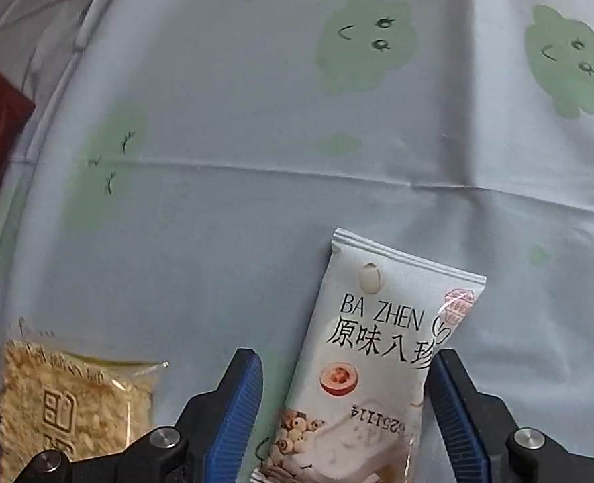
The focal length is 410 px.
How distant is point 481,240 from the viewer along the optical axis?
0.409ft

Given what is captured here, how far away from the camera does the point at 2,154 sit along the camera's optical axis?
19.8cm

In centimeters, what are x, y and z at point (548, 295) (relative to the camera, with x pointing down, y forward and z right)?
(1.7, 11.3, 8.0)

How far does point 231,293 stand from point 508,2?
0.585 feet

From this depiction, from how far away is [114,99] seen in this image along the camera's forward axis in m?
0.19

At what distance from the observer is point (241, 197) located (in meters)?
0.15

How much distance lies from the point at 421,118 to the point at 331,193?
4.5 centimetres

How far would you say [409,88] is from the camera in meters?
0.15

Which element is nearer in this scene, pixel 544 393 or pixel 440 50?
pixel 544 393

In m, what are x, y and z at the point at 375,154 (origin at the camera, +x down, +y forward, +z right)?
(-0.032, 0.145, 0.028)

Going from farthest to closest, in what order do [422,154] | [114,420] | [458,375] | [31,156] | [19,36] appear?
[19,36]
[31,156]
[422,154]
[114,420]
[458,375]

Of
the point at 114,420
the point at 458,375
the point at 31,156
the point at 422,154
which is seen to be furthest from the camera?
the point at 31,156

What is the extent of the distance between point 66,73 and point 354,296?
8.87 inches

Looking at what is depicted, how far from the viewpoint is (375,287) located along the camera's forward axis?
125 millimetres

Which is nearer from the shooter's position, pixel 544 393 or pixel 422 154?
pixel 544 393

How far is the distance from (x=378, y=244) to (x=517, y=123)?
0.07 m

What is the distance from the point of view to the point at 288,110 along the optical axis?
16.0cm

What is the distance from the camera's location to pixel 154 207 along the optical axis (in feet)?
0.53

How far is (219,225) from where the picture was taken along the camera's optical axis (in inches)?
5.95

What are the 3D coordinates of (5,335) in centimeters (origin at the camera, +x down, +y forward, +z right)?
(4.5, 16.5, -14.8)

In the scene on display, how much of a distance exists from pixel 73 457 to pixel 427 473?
0.392ft

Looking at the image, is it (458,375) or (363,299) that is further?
(363,299)

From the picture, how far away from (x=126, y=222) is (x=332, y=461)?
12.2 centimetres
